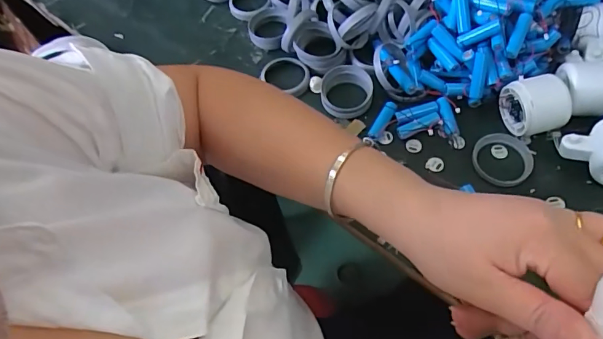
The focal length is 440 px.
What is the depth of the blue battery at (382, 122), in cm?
48.3
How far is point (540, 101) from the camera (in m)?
0.439
